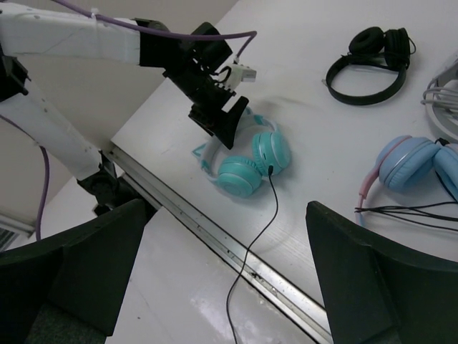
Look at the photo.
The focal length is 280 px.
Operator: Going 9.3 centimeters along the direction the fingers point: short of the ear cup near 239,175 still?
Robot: yep
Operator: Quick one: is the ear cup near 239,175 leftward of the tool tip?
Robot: nope
